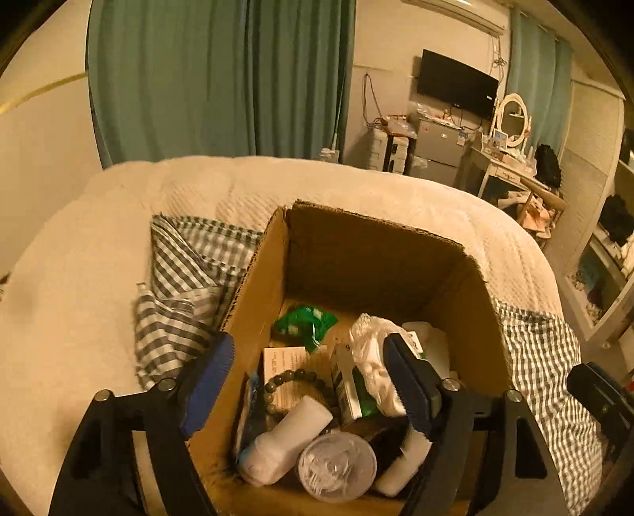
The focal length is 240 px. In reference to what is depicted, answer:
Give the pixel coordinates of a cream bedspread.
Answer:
(79, 278)

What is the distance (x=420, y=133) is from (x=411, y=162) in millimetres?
240

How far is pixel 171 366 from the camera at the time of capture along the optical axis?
21.2 centimetres

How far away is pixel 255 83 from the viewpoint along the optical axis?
162.4 centimetres

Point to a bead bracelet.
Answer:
(293,381)

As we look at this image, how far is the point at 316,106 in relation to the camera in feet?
5.748

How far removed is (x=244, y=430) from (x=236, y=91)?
218.4 centimetres

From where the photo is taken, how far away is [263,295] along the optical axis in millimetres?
230

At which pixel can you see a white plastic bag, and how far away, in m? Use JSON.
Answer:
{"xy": [373, 357], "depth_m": 0.179}

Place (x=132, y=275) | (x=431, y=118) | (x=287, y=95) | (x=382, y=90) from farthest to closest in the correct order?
(x=287, y=95) → (x=382, y=90) → (x=431, y=118) → (x=132, y=275)

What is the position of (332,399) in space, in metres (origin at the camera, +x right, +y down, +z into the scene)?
(0.024, 0.127, 0.218)

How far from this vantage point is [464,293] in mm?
228

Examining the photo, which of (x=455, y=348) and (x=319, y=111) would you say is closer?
(x=455, y=348)

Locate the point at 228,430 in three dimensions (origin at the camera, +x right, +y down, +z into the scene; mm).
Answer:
(-63, 127, 157)

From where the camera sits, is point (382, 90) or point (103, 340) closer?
point (103, 340)

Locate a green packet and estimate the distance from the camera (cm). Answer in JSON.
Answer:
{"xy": [305, 324], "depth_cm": 27.0}

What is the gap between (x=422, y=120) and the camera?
52.59 inches

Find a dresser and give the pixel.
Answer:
(511, 159)

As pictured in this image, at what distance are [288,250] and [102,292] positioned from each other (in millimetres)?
268

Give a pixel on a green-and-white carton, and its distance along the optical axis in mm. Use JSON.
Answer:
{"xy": [349, 393], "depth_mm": 187}

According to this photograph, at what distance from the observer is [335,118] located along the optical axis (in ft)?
5.873

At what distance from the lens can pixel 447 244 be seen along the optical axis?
23.6 cm

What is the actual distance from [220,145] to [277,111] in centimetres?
64.8
